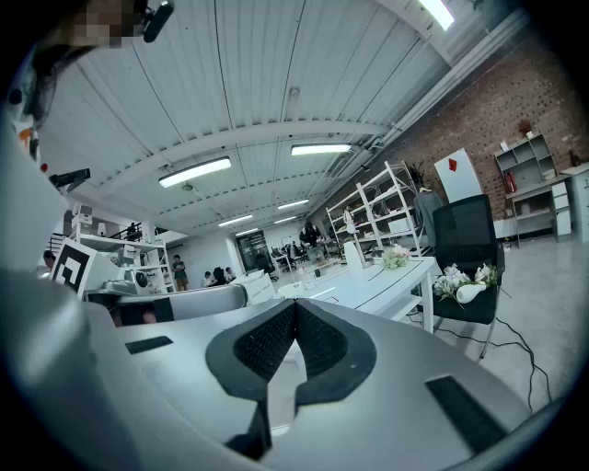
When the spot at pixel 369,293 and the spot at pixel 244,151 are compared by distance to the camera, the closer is the spot at pixel 369,293.
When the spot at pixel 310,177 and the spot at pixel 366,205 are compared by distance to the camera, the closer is the spot at pixel 366,205.
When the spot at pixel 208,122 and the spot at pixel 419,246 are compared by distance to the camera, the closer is the spot at pixel 208,122.
